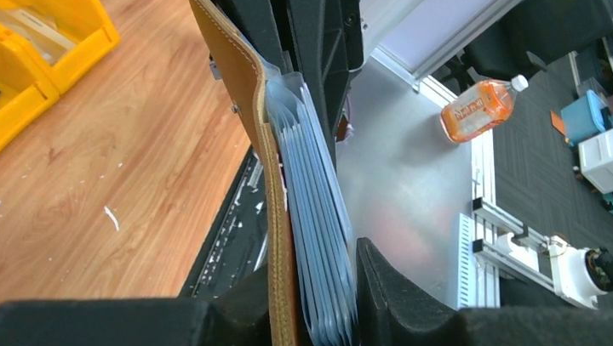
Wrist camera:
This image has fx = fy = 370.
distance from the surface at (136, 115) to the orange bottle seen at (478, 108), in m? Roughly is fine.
roughly 0.68 m
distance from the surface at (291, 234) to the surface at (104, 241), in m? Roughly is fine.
roughly 0.42 m
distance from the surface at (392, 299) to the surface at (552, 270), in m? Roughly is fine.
roughly 0.98 m
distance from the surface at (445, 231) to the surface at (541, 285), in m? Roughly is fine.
roughly 0.29 m
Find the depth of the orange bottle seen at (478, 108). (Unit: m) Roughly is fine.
I'd say 0.80 m.
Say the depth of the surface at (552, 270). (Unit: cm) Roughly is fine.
It's roughly 83 cm from the lens.
